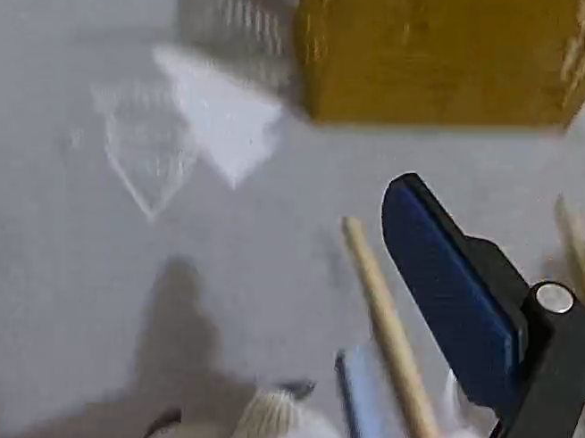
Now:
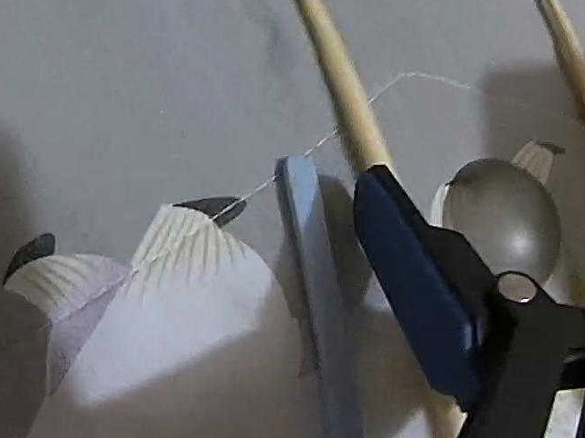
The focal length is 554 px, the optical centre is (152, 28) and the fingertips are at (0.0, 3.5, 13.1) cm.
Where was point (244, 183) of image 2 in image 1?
[314, 371]
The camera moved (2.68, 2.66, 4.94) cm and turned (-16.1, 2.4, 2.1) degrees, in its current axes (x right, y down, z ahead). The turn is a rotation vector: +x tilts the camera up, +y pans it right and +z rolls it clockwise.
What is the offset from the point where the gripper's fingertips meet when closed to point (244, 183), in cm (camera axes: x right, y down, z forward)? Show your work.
In image 1: (314, 371)
Lens distortion: too large to triangulate
Depth ≈ 12.3 cm
Right of the camera ≈ 2.1 cm
Down from the camera ≈ 3.6 cm
Offset = (right, down, depth) - fingertips = (2.1, 3.6, 12.3) - (0.0, 3.5, 13.1) = (2.1, 0.1, -0.8) cm
Between the fingers? maybe
